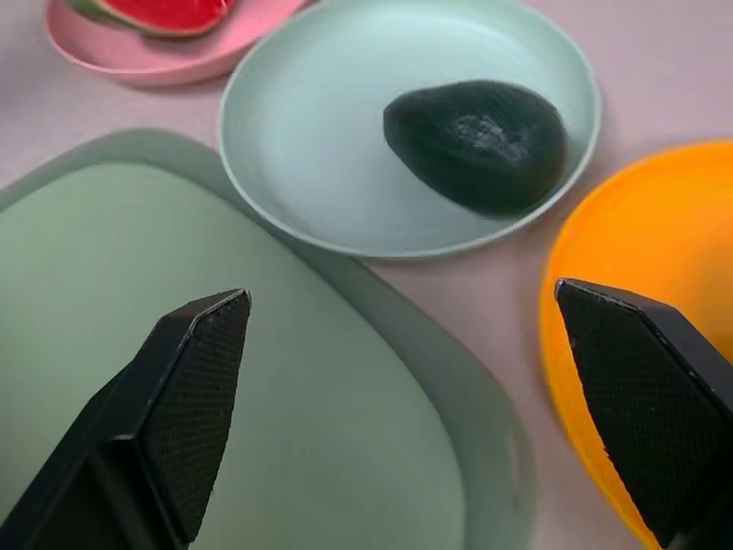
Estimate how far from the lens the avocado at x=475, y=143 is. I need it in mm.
194 mm

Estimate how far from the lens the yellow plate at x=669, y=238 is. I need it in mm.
202 mm

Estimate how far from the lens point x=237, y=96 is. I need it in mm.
251 mm

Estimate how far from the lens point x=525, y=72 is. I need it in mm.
258 mm

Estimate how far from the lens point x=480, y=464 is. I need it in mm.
172 mm

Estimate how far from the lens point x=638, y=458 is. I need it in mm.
73 mm

